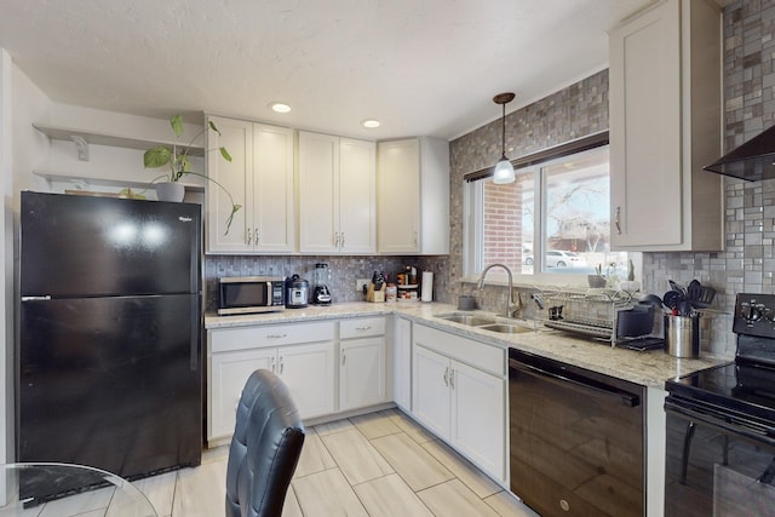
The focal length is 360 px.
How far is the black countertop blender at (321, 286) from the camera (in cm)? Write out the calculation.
Opposite edges: (322, 262), (322, 305)
Physical size ≈ 39.2 cm
Size in pixels = 305 - 262 = 43 px
Depth = focal length * physical size / size in pixels = 360 * 39.2 / 43 = 328.2 cm
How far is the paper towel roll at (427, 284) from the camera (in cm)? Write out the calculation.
Opposite edges: (428, 270), (426, 302)
Physical size ≈ 30.5 cm
Size in pixels = sqrt((428 - 426)^2 + (302 - 270)^2) = 32 px
Depth = focal length * physical size / size in pixels = 360 * 30.5 / 32 = 343.1 cm
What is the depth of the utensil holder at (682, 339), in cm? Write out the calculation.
Opposite edges: (682, 315), (682, 358)
Physical size ≈ 18.5 cm
Size in pixels = 358 - 315 = 43 px
Depth = focal length * physical size / size in pixels = 360 * 18.5 / 43 = 154.9 cm
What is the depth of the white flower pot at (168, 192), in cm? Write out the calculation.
Opposite edges: (155, 192), (185, 192)
Physical size ≈ 18.8 cm
Size in pixels = 185 - 155 = 30 px
Depth = focal length * physical size / size in pixels = 360 * 18.8 / 30 = 225.6 cm
